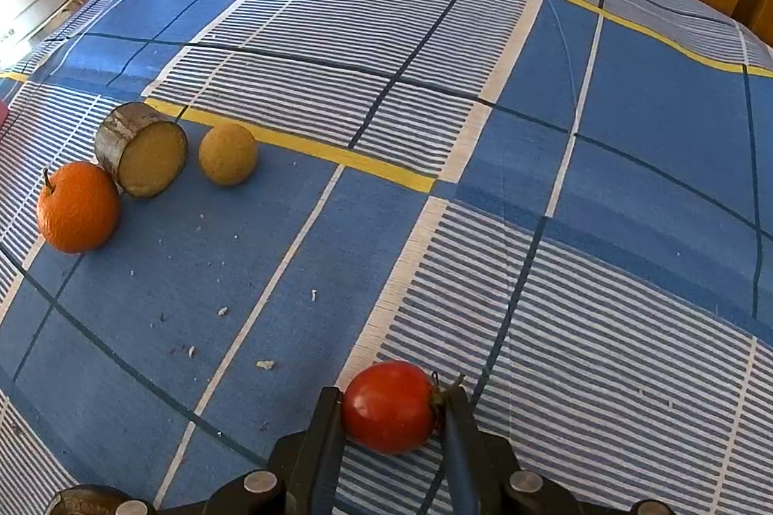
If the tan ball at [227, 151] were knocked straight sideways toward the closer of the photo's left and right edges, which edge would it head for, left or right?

left

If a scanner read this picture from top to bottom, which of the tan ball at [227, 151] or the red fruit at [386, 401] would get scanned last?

the red fruit

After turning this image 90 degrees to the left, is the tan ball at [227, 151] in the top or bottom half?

bottom

